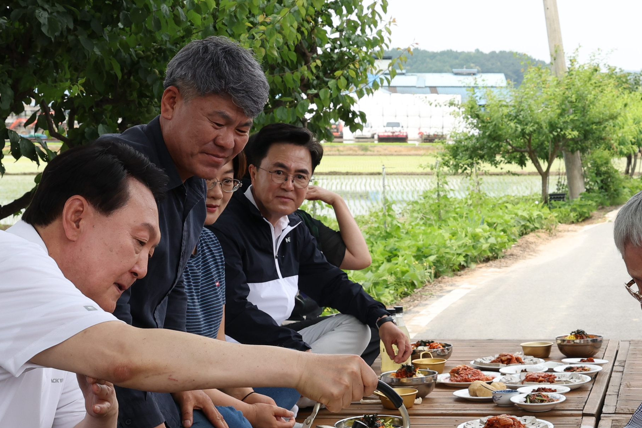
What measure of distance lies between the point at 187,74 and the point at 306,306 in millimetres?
2174

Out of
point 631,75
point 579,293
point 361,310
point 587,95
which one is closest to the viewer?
point 361,310

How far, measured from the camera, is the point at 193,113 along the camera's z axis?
3.71 metres

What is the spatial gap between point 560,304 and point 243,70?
810 cm

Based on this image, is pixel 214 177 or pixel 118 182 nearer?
pixel 118 182

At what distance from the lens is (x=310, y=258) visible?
5525mm

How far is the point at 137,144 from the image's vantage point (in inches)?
146

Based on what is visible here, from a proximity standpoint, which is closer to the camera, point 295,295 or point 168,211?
point 168,211

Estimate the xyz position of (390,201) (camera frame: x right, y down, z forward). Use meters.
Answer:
(1.06, -0.20, 15.75)

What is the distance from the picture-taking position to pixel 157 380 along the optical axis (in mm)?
2155

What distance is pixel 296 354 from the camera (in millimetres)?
2169

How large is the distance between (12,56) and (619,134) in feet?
70.0

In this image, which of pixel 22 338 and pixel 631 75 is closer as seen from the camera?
pixel 22 338

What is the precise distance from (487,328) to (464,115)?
12.3 meters

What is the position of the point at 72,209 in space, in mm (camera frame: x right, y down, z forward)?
(-585, -8, 2503)

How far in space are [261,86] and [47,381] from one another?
1.50 meters

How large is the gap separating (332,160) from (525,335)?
99.1ft

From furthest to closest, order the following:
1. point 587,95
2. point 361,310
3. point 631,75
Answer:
point 631,75, point 587,95, point 361,310

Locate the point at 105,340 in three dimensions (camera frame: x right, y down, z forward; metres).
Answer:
(-0.44, 0.26, 2.15)

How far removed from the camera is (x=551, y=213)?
19425mm

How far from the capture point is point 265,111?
5975mm

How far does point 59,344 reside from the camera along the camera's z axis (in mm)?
2199

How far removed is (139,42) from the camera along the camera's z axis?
4.63 m
